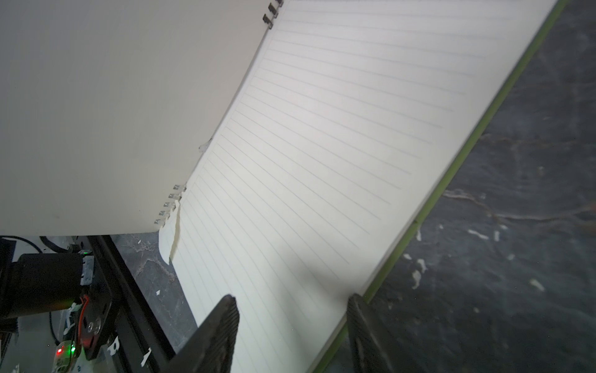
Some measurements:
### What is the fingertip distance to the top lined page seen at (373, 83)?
Around 4.7 in

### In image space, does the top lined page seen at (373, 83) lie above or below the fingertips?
Above

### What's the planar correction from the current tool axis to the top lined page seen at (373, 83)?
Right: 1.8 in / up: 3.3 in

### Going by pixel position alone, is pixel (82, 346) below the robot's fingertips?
Yes

